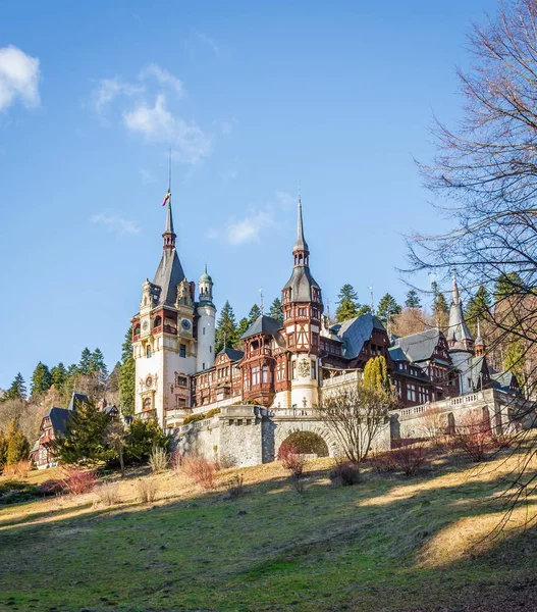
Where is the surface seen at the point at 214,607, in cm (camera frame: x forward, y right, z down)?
(1639, -119, 666)

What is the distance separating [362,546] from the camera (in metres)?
22.0

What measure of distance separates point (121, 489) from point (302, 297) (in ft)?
71.1

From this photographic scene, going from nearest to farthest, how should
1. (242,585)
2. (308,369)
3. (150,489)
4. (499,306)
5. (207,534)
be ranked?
(499,306)
(242,585)
(207,534)
(150,489)
(308,369)

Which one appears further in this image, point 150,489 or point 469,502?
point 150,489

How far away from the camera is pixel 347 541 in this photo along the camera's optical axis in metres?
23.0

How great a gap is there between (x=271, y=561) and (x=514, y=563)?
7.30 meters

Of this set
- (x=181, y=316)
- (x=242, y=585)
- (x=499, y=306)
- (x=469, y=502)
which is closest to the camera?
(x=499, y=306)

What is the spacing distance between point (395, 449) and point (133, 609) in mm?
28953

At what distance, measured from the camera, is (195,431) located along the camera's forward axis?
50.8 m

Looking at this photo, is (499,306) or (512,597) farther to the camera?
(512,597)

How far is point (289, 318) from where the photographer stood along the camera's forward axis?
5788cm

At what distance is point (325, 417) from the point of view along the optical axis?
43.8 m

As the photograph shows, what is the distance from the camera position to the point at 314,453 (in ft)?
156

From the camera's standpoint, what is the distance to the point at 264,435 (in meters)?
47.0

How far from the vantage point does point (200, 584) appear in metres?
19.3

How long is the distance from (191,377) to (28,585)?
48031 millimetres

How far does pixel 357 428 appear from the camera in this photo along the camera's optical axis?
41.8m

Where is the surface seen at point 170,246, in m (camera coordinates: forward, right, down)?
(76.19, -10.05, -6.13)

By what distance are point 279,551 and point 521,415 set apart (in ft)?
45.3

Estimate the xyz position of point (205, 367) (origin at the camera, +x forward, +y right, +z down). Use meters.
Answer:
(69.50, -5.92, 5.78)

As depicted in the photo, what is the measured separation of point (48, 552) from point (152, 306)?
43.8 metres

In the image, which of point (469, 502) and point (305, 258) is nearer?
point (469, 502)
